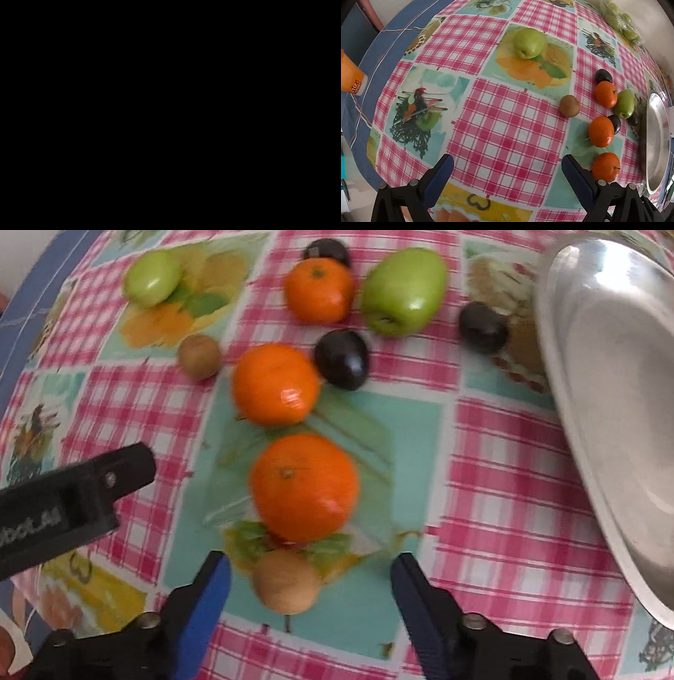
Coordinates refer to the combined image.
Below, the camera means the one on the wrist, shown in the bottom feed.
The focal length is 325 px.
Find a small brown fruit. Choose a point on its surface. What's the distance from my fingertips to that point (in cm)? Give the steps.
Where the fingertips would meet: at (309, 560), depth: about 12.9 cm
Small brown fruit: at (286, 588), depth: about 11.0 cm
Forward = object depth - fingertip depth = 11.0 - 12.9 = -1.9 cm
Right of the fingertips: about -0.9 cm
Down from the fingertips: about 0.5 cm
Total distance = sqrt(forward^2 + right^2 + down^2) = sqrt((-1.9)^2 + (-0.9)^2 + 0.5^2) = 2.2 cm
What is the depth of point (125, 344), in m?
0.193
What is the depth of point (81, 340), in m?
0.213
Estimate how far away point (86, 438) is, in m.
0.181
